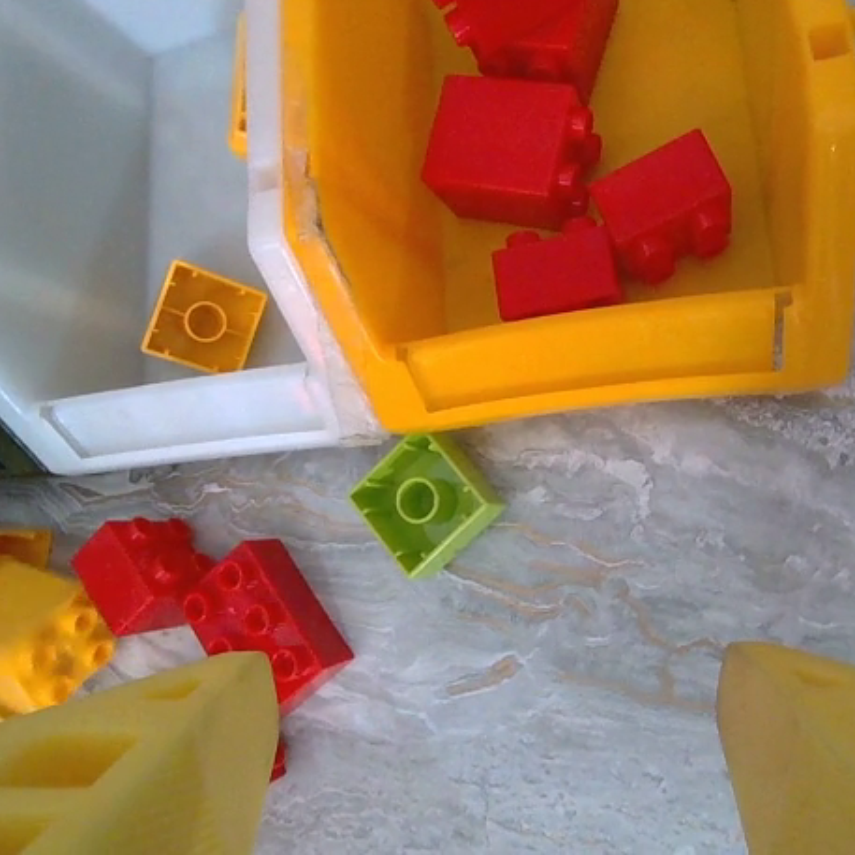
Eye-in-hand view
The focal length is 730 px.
Between the red lego located at (513, 144) and the orange lego located at (206, 320), which has the smaller pixel column number, counting from the image's left edge: the red lego located at (513, 144) or the orange lego located at (206, 320)? Answer: the orange lego
Splitting the photo down the middle, which half would be wrong to throw away if the part of the orange-yellow container located at (734, 49) is needed, right or left? Answer: right
If the orange lego located at (206, 320) were turned to face the red lego located at (513, 144), would it be facing to the right or left in the photo? Answer: right
Scanning the photo from top to bottom, do you reach the orange lego located at (206, 320) before the red lego located at (513, 144)? Answer: no
